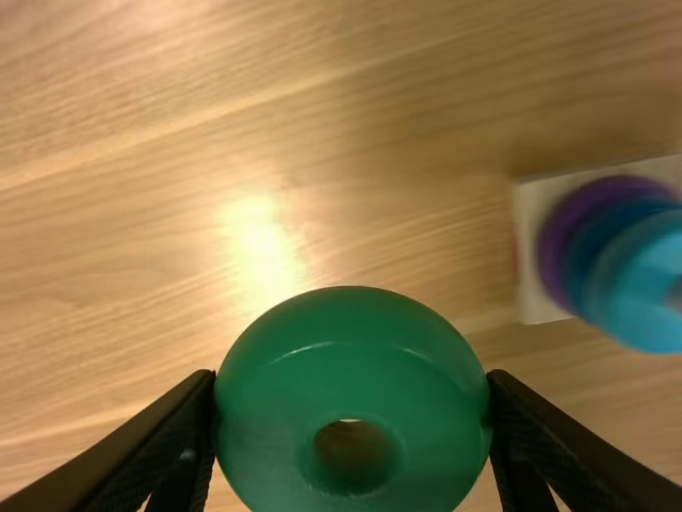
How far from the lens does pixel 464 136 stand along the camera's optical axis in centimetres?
22.4

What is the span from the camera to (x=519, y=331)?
10.37 inches

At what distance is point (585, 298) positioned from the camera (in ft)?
0.605

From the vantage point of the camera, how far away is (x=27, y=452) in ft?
0.967

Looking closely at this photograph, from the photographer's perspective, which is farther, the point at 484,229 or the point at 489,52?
the point at 484,229

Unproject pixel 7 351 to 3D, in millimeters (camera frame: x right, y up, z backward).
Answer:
(-218, -63, -267)

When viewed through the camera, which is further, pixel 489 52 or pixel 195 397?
pixel 489 52

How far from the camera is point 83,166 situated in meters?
0.228

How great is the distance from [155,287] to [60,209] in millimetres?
68

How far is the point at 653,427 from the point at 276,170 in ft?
1.014

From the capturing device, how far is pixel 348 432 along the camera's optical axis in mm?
90

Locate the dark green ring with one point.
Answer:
(353, 368)

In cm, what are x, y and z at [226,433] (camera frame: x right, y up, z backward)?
(-2.3, -3.5, -8.0)

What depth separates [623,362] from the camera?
27.1 cm

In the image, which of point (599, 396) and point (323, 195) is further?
point (599, 396)

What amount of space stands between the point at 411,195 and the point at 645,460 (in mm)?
263

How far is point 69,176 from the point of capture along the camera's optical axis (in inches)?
9.06

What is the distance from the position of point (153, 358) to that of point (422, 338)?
243 millimetres
